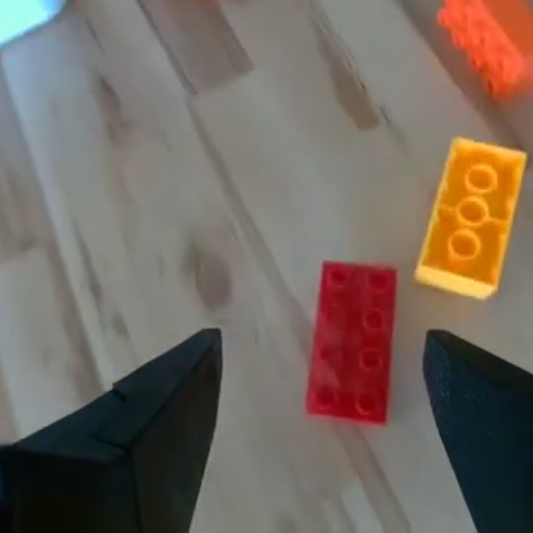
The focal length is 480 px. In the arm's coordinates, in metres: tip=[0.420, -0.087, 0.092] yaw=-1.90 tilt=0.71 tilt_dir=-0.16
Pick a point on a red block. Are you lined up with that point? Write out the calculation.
Red block: pixel (351, 339)
Spot straight below the gripper: (344, 391)
Error right in the picture ~ 0.004 m
Error up in the picture ~ 0.020 m
Picture right, in the arm's axes = (cos(yaw), sin(yaw)) = (cos(-1.90), sin(-1.90)) = (-0.323, -0.946)
Picture up, in the arm's axes = (-sin(yaw), cos(yaw)) = (0.946, -0.323)
Move = error right * picture right + error up * picture up = 0.004 * (-0.323, -0.946) + 0.020 * (0.946, -0.323) = (0.018, -0.010) m
Goal = tip + move = (0.420, -0.087) + (0.018, -0.010) = (0.438, -0.097) m
Length of the move = sqrt(0.018**2 + (-0.010)**2) = 0.021 m
Lined up (within 0.02 m)? 0.021 >= 0.02, so no
